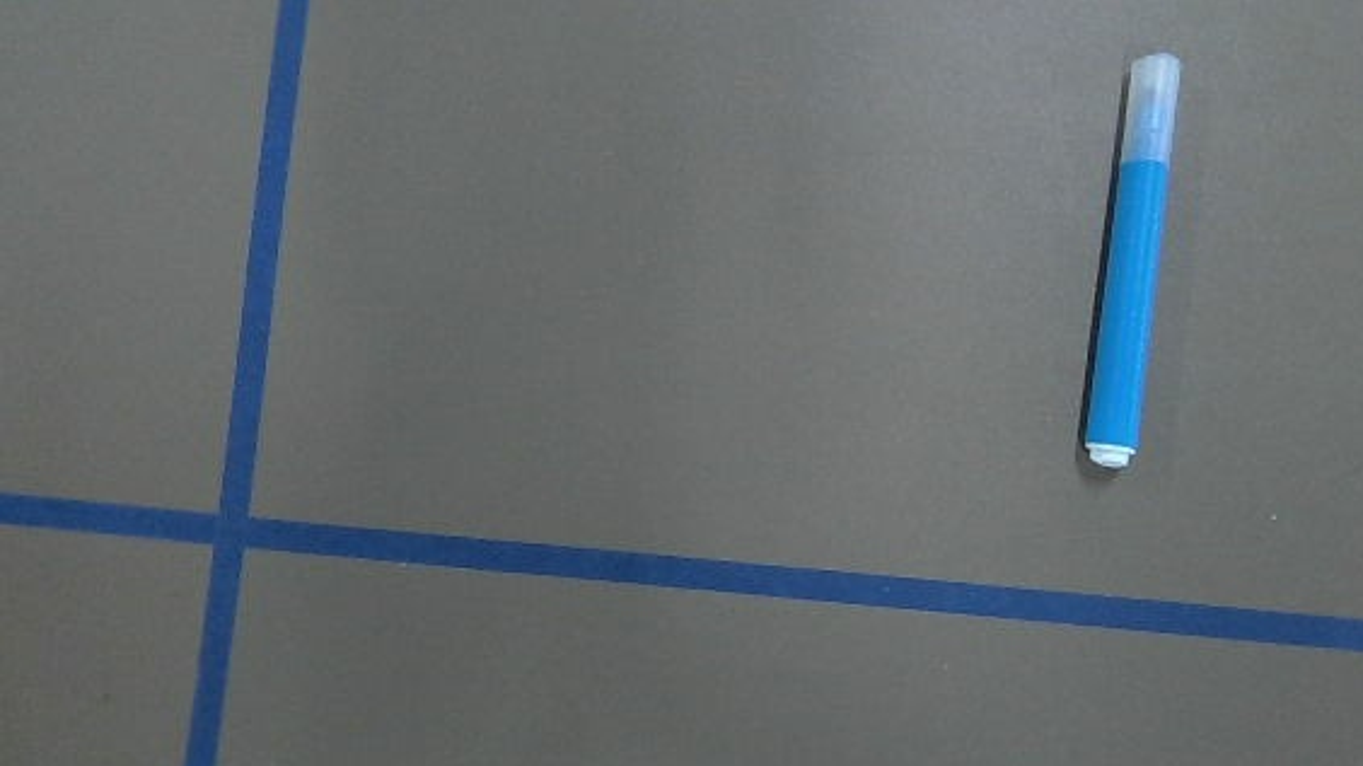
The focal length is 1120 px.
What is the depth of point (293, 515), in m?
0.364
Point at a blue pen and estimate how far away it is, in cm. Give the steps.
Location: (1115, 421)
Edge pixels: (1109, 467), (1155, 54)
Size in pixels = √((1155 − 1109)² + (467 − 54)²) = 416 px
Real size ≈ 13.5 cm
Depth = focal length × real size / size in pixels = 1120 × 13.5 / 416 = 36.3 cm
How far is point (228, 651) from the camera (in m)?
0.360
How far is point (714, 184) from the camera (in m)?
0.370
